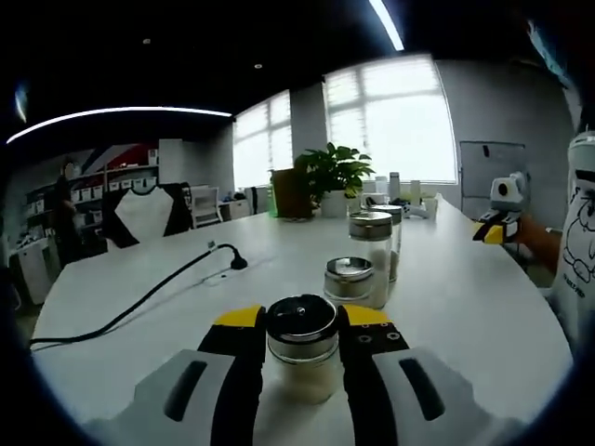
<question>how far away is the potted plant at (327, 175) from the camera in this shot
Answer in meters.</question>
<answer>roughly 0.914 m</answer>
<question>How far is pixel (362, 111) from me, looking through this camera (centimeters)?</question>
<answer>roughly 230.4 cm</answer>
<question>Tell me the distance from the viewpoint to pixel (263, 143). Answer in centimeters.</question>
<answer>roughly 349.5 cm</answer>
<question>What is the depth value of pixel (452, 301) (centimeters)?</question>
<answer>roughly 20.1 cm</answer>
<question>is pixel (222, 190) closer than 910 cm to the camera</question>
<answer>yes</answer>
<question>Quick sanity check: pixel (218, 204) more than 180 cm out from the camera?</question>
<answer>yes</answer>
